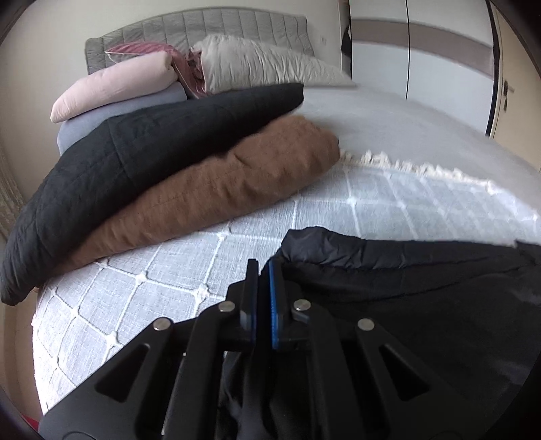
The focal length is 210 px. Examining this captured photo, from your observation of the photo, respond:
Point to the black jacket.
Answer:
(406, 288)

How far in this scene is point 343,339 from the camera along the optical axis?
65 millimetres

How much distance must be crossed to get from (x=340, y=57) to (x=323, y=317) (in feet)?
7.940

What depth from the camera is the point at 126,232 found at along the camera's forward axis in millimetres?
169

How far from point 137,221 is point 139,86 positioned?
66.8cm

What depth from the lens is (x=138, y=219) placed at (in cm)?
17.1

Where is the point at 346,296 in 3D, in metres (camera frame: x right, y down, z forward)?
(0.059, 0.056, 0.136)

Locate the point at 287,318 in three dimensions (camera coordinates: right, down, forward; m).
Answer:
(0.008, 0.038, 0.073)

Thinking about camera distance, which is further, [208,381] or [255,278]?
[255,278]

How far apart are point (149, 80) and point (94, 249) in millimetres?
683

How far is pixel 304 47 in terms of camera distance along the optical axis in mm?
1253

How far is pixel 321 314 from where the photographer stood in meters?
0.073

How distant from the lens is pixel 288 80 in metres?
0.867

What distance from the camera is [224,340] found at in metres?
0.065

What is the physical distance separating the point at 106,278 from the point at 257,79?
0.973 metres

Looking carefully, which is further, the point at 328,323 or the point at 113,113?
the point at 113,113

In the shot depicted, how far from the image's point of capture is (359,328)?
6.6cm

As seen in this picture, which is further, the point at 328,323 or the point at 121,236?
the point at 121,236
